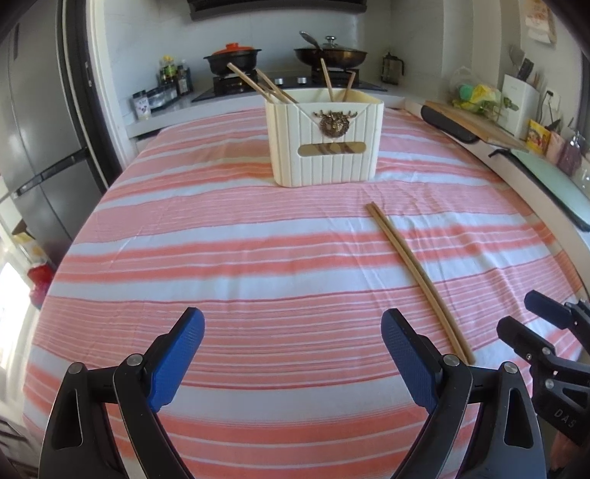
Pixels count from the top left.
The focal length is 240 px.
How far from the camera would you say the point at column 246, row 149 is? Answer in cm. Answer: 44.4
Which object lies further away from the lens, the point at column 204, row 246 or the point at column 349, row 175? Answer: point at column 349, row 175
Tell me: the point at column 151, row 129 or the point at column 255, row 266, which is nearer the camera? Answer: point at column 255, row 266
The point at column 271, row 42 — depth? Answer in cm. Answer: 92.4
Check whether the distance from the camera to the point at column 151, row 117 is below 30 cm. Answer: No.
